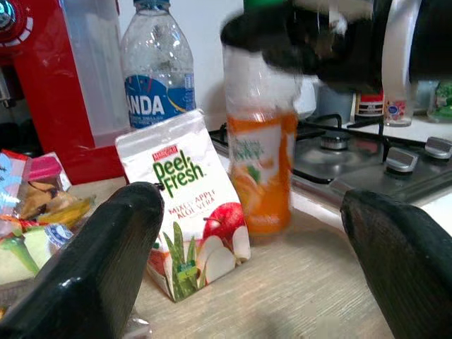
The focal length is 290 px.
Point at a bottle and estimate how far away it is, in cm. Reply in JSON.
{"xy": [156, 53], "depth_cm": 22.9}
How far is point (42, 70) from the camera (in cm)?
35.1
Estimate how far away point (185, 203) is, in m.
0.190
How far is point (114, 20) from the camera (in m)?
0.419
